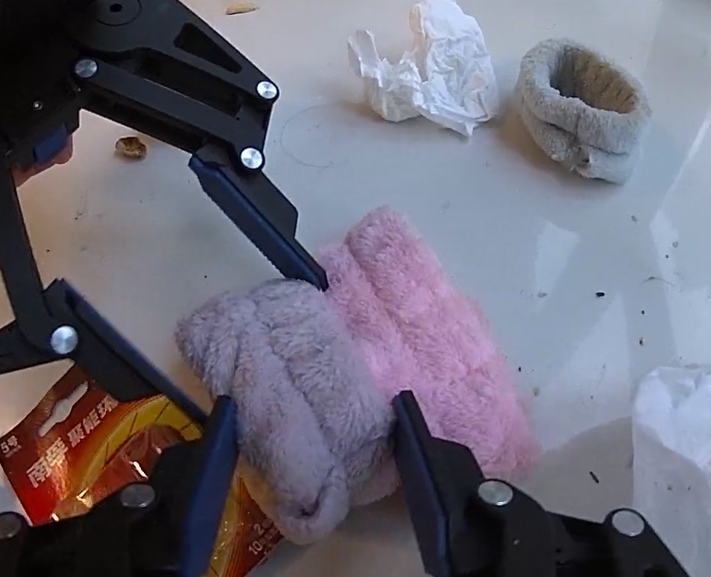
[request] The surface at (361, 273) and the surface at (220, 220): which is further from the camera?
[reply] I'd go with the surface at (220, 220).
[request] the surface at (585, 64) further from lens than the surface at (97, 53)
Write 1 for yes and 0 for no.
[reply] 1
[request] Please tell me the depth of the surface at (373, 477) as seen from the camera.
[reply] Around 11.3 centimetres.
[request] How much distance lies between the surface at (97, 53) and the surface at (220, 220), point to point?
[reply] Just about 10.6 centimetres.
[request] What is the distance between the camera and the surface at (604, 298)?
[reply] 17.0 centimetres or so.
